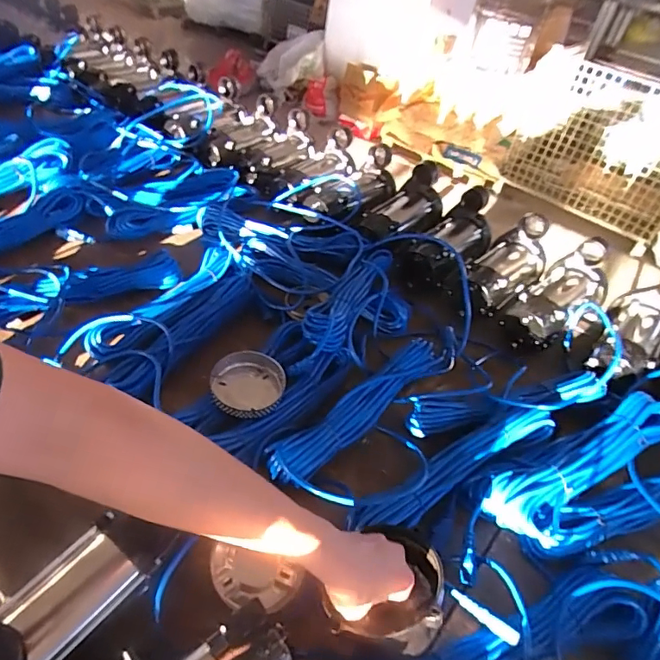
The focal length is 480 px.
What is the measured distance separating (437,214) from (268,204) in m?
0.411

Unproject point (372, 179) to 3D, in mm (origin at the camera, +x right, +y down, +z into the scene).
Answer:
(102, -369, 1218)

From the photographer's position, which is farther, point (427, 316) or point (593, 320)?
point (593, 320)

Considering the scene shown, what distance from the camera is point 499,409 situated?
2.452 feet

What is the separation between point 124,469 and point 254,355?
16.70 inches

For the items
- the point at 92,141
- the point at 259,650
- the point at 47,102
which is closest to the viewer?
the point at 259,650

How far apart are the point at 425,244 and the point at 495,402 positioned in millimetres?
397

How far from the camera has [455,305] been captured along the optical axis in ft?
3.197

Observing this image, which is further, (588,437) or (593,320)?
(593,320)

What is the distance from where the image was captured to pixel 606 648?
53.9 centimetres

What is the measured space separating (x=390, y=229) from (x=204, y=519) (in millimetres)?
813

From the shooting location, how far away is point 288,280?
949 mm

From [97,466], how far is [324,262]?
766 millimetres

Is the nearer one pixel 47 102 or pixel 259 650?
pixel 259 650

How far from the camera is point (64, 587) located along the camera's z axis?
1.498ft

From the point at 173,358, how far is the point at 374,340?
1.149 ft

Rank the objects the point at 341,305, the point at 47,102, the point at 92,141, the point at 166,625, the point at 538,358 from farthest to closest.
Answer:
the point at 47,102
the point at 92,141
the point at 538,358
the point at 341,305
the point at 166,625

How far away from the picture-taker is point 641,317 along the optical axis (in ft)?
3.218

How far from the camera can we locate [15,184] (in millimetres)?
1022

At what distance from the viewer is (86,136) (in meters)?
1.280

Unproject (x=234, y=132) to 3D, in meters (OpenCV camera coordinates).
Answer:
(-0.268, -0.547, 1.360)

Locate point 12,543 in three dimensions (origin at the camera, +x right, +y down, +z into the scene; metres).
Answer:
(-0.390, 0.262, 0.562)

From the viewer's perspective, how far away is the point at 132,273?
2.825 ft
